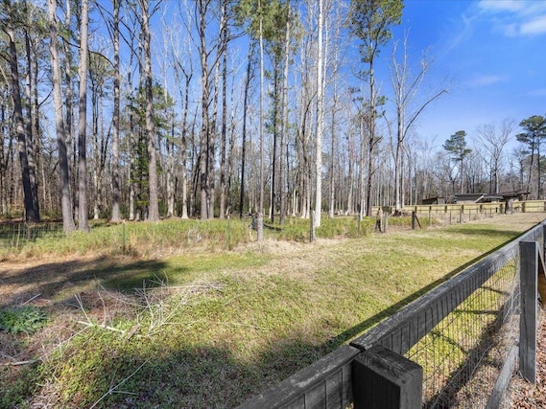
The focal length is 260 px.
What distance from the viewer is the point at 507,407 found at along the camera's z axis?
7.13 feet

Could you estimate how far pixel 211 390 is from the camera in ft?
7.79

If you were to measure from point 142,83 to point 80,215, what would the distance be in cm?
1219

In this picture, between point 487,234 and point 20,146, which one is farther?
point 20,146

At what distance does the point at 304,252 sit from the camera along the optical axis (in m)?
7.51

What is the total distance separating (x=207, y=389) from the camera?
2.38 metres

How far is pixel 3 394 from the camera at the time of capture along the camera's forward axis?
200cm

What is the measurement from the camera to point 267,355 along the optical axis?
9.61 ft

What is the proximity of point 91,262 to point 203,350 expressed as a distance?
214 inches

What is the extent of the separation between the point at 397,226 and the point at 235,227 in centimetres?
1007

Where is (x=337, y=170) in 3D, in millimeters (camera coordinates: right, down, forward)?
(9598, -5035, 39059)

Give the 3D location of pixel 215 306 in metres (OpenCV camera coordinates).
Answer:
(-0.83, 1.47, 3.66)

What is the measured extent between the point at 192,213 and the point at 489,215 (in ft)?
83.3

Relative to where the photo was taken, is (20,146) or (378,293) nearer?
(378,293)

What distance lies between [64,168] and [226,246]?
307 inches

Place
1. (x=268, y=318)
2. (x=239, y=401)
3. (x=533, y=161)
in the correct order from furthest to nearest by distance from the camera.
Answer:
(x=533, y=161)
(x=268, y=318)
(x=239, y=401)

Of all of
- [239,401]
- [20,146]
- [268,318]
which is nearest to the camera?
[239,401]

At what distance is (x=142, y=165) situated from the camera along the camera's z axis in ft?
55.0

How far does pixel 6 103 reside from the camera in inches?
769

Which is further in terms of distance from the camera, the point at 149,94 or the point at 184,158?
the point at 184,158

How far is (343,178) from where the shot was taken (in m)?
42.2

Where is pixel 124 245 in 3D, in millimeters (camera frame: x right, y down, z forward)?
(-4475, 1241, 7594)

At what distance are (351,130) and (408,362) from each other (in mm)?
27196
